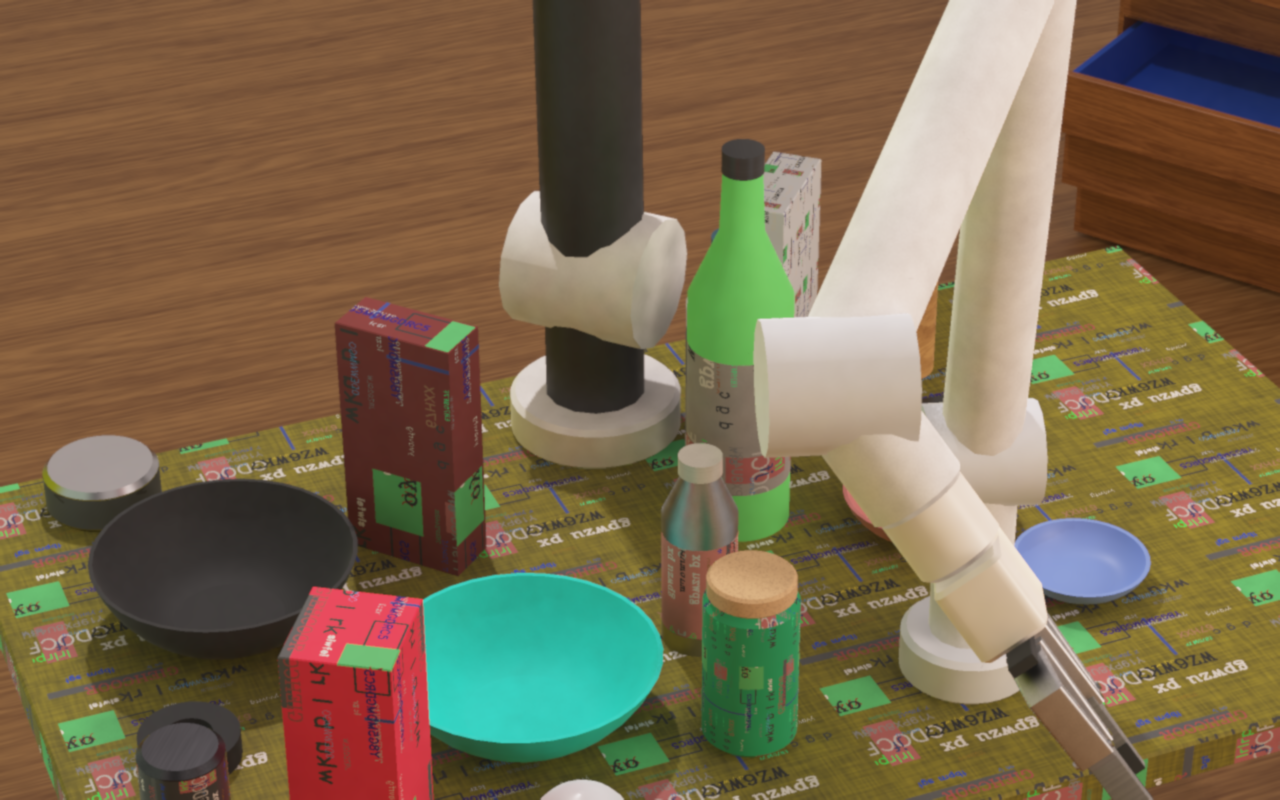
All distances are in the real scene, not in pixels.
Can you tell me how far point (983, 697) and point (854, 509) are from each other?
0.685 ft

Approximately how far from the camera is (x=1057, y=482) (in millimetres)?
2225

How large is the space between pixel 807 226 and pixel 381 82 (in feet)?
6.715

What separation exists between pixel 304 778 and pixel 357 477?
0.370 metres

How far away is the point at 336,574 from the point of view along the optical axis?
2073 mm

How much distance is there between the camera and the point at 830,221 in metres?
3.871

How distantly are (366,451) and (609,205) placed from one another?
0.251 m

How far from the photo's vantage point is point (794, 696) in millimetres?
1937

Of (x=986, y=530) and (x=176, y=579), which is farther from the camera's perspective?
(x=176, y=579)

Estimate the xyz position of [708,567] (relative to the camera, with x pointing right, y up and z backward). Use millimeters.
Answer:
(46, -113, -2003)

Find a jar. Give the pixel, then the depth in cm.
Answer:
(750,653), 189.7 cm

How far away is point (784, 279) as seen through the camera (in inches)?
81.86

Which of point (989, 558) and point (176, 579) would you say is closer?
point (989, 558)

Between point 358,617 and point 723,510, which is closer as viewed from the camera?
point 358,617

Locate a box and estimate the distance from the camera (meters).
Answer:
[412,434], 2.077 meters

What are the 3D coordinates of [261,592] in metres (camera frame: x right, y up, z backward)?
(-0.268, -0.136, -2.102)

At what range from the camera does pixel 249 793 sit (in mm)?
1920

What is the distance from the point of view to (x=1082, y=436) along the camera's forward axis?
89.71 inches

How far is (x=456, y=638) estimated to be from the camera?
202.1cm
